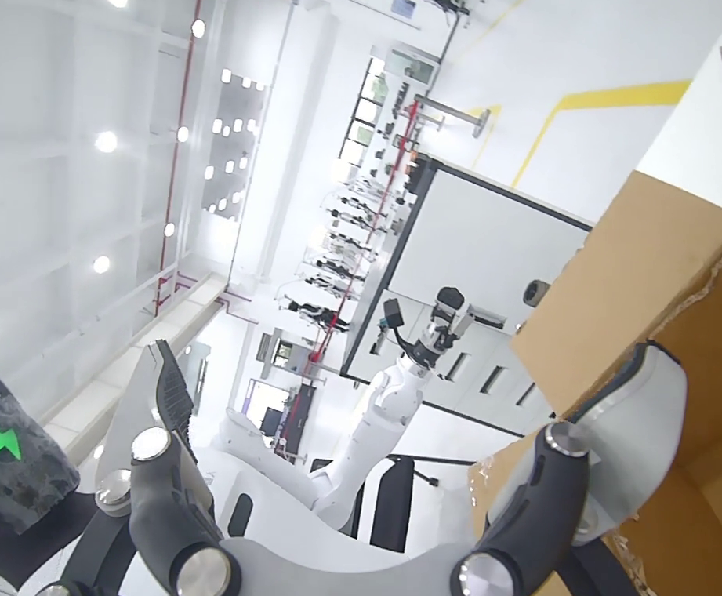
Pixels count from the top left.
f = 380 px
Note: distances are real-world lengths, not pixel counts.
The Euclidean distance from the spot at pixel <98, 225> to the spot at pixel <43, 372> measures one hundred fifty-eight centimetres.
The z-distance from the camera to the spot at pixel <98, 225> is three hundred eighty-six centimetres.
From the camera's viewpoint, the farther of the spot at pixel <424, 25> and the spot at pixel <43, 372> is the spot at pixel <424, 25>.
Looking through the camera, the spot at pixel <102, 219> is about three hundred eighty-nine centimetres away.
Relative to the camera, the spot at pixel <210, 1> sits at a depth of four hundred twenty-one centimetres.
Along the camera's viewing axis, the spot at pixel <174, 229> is five hundred nineteen centimetres out.
